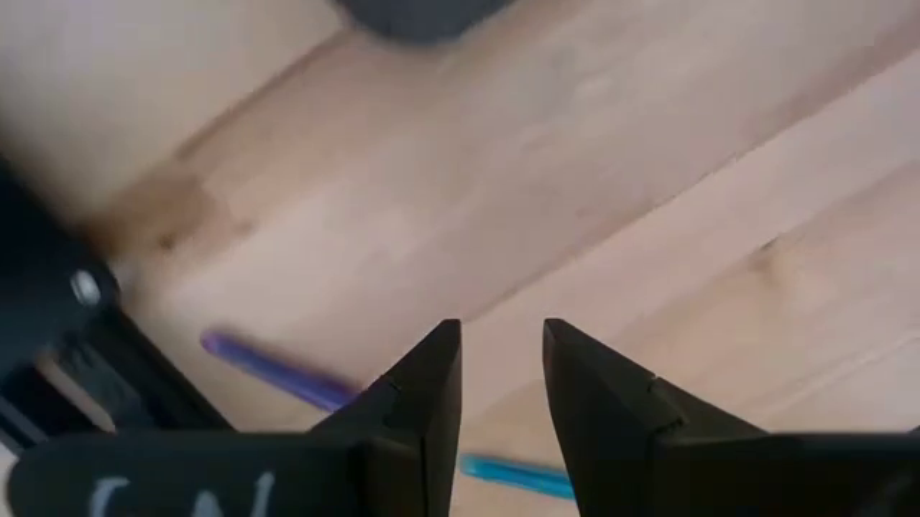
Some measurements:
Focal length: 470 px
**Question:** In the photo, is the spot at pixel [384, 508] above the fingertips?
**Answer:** No.

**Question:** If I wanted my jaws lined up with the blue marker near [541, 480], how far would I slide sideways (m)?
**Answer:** Compared with the fingertips, the blue marker near [541, 480] sits off to the side by 0.033 metres to the right.

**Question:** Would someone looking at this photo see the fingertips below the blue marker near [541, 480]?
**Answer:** No.

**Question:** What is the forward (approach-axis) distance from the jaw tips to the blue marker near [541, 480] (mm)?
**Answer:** In the gripper's forward direction, the gap from the tips to the blue marker near [541, 480] measures 105 millimetres.

